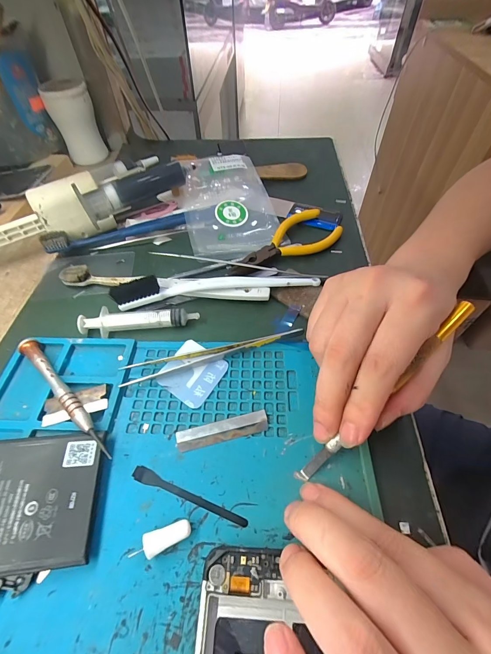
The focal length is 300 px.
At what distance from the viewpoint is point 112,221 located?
299 millimetres

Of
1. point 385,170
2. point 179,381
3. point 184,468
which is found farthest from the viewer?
point 385,170

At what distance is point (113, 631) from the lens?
0.14 meters

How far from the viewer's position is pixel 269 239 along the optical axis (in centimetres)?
29.7

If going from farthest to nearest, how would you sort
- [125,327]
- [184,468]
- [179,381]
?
1. [125,327]
2. [179,381]
3. [184,468]

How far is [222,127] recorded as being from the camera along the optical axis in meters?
1.94

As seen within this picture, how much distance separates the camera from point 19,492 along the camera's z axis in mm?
159

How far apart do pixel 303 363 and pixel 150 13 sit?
3.415ft

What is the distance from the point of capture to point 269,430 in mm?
188

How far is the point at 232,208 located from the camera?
0.31m

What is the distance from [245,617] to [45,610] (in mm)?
94

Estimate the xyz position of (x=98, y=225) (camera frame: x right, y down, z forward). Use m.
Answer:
(-0.144, -0.100, 0.293)

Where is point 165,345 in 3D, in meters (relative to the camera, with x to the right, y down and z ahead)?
(-0.061, 0.014, 0.227)

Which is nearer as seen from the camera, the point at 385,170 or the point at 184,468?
the point at 184,468

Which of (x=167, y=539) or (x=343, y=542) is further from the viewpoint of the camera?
(x=167, y=539)

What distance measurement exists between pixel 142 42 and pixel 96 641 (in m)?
1.19

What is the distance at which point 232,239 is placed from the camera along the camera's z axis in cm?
29.7

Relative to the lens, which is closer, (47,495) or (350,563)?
(350,563)

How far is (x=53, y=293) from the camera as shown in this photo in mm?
265

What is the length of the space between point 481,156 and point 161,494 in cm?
70.0

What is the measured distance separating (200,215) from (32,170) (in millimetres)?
216

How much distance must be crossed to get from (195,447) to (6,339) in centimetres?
17.9

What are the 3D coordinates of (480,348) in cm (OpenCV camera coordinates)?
(80.3, 7.2, 102.2)
